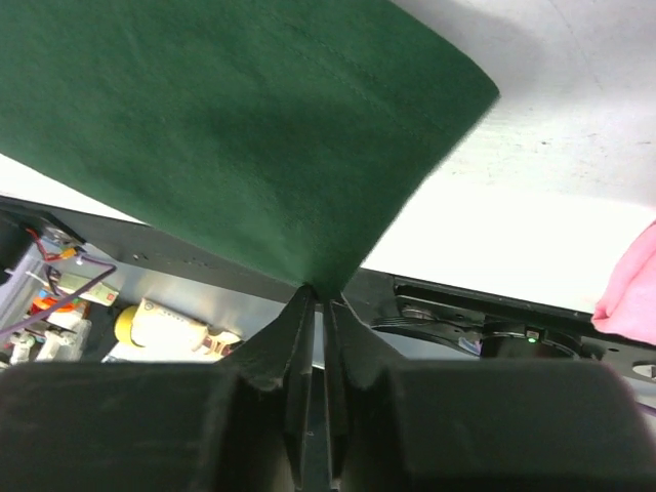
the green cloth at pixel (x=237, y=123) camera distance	0.151 meters
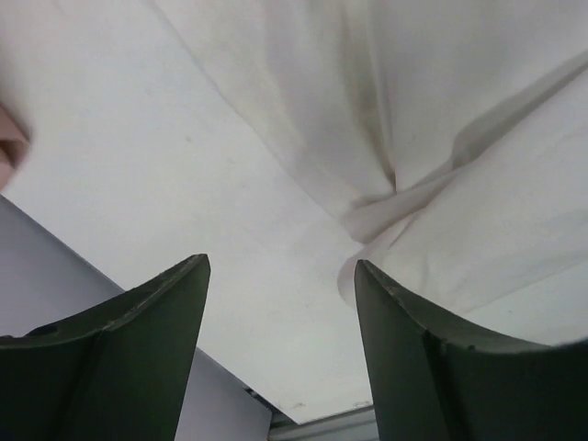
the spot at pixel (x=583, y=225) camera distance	0.191 meters
